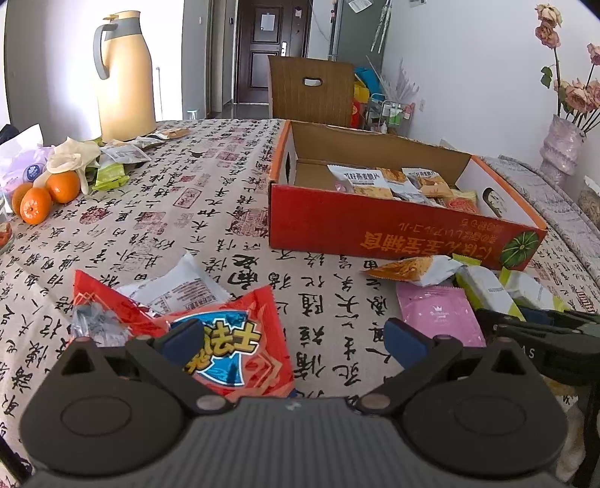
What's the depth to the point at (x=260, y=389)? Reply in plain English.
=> The camera sees the point at (x=260, y=389) at a depth of 141 mm.
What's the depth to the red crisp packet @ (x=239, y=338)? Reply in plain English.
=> The camera sees the red crisp packet @ (x=239, y=338) at a depth of 155 mm.
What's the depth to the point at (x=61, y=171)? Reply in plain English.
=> The camera sees the point at (x=61, y=171) at a depth of 281 mm.
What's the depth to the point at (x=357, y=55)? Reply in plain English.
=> The camera sees the point at (x=357, y=55) at a depth of 2443 mm.
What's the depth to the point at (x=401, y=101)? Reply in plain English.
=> The camera sees the point at (x=401, y=101) at a depth of 2060 mm.
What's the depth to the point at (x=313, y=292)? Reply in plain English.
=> The camera sees the point at (x=313, y=292) at a depth of 231 mm.
